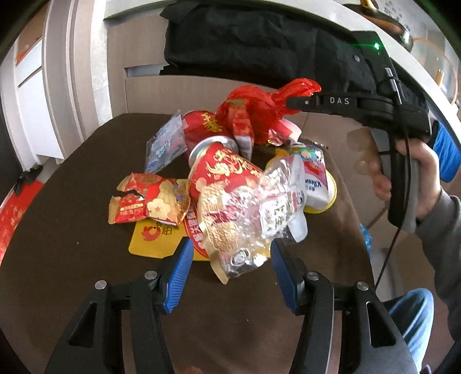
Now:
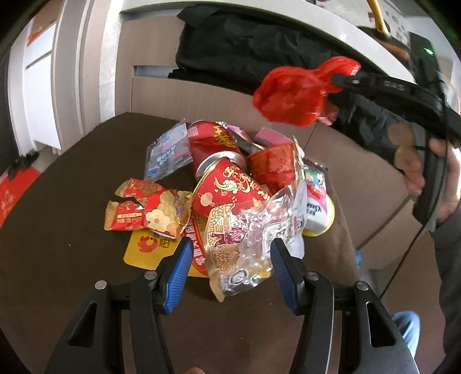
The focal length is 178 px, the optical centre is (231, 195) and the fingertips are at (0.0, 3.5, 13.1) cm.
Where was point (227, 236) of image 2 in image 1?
[222, 215]
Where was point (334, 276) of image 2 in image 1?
[343, 256]
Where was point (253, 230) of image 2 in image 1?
[250, 208]
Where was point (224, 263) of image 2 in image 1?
[223, 243]
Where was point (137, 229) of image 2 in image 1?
[139, 219]
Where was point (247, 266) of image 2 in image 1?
[248, 245]
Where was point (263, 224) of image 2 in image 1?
[258, 201]
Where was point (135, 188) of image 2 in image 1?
[135, 181]
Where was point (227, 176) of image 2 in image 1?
[218, 159]
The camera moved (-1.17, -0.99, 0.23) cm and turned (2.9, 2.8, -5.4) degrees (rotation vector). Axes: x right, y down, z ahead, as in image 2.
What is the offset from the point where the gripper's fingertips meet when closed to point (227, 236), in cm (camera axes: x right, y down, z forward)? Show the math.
Same point in image 1: (222, 215)
Lens distortion: small
Corrected for the turn = (222, 215) rotated by (-2.9, -2.8, 5.4) degrees = (211, 223)
Parallax in x = 211 - 227 = -16 px
Pixels from centre = 211 - 231 = -20 px
Depth = (focal length * move right - pixels from centre * move ahead) / parallax = (178 * (-1.17) - (-20) * 0.23) / (-16) = (-208.26 - (-4.6)) / (-16) = -203.66 / (-16) = 12.7 cm
Right of the camera = (x - centre x) * depth / focal length = (227 - 231) * 12.7 / 178 = -0.3 cm
Down from the camera = (y - centre y) * depth / focal length = (236 - 195) * 12.7 / 178 = 2.9 cm
Offset = (right, down, depth) - fingertips = (-0.3, 2.9, 12.7) - (0.0, 3.5, 13.1) = (-0.3, -0.6, -0.4) cm
Is that point where the fingertips would close? yes
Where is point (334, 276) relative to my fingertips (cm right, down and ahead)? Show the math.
Same point in image 1: (343, 256)
Lens distortion: too large to triangulate
Depth: about 18.4 cm
Right of the camera: about 13.4 cm
Down from the camera: about 10.5 cm
Offset = (right, down, depth) - fingertips = (13.4, 10.5, 18.4) - (0.0, 3.5, 13.1) = (13.4, 7.0, 5.3) cm
Is that point where the fingertips would close? no
